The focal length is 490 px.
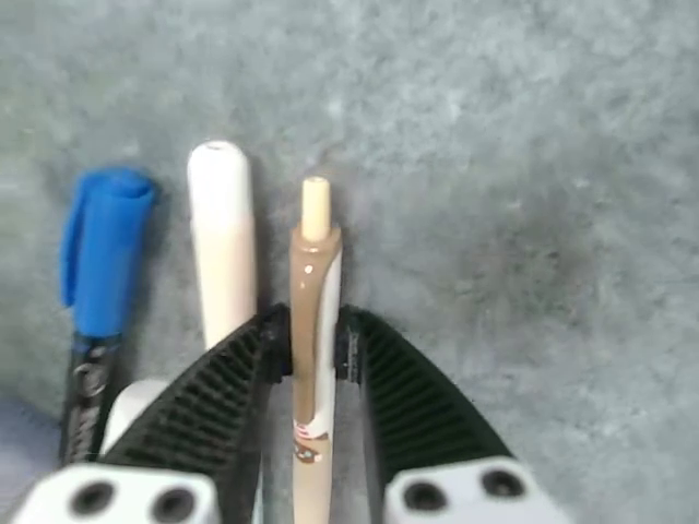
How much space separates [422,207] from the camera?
9.9 centimetres

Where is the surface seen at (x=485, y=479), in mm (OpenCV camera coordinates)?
(22, 34, 76)

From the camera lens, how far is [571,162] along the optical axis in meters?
0.092

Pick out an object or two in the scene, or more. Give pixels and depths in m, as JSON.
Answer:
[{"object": "beige pen", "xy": [314, 274], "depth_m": 0.100}, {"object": "white pen", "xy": [221, 234], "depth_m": 0.098}, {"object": "blue marker", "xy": [104, 246], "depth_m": 0.100}]

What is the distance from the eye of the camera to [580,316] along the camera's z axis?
0.360ft

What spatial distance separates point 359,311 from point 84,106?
0.224 ft

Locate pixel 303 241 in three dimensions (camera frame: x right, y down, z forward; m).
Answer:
(-0.008, -0.003, 0.099)

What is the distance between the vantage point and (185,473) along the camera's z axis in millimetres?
78

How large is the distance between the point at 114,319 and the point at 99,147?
38 millimetres

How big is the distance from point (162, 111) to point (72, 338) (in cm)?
6.7

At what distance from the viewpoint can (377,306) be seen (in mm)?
112

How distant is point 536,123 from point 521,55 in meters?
0.012

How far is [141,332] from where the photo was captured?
0.122m

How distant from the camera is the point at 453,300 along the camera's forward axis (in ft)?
0.361

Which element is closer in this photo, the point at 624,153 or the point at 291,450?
the point at 624,153

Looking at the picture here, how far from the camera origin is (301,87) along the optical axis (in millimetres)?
88

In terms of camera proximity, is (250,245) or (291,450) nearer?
(250,245)
